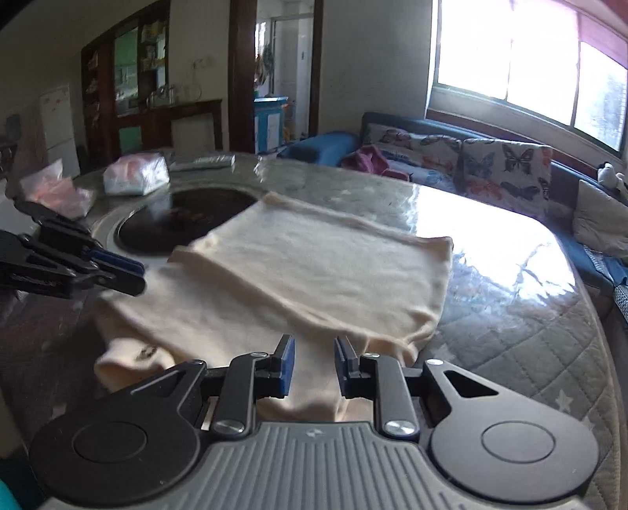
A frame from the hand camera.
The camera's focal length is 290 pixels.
Operator: Nearer to camera: the point at 318,117, or the point at 486,154?
Robot: point at 486,154
Operator: I'm wondering how far the point at 316,215 is from the point at 77,243. In mm, please.
Robot: 305
Operator: Distance, the point at 243,403 to the point at 318,117? In mm, please.
Robot: 2261
Operator: Depth of the point at 316,215 from the viewer? In mm, please.
Robot: 405
Operator: How far apart, point to point, are the point at 204,305 and the point at 407,141? In mm, please.
Robot: 1719
Operator: Which is closest to the camera between the point at 204,305 and the point at 243,403?
Robot: point at 243,403
Operator: Determine whether the point at 407,141 is positioned farther from the camera than the point at 77,243. Answer yes or no.
Robot: yes
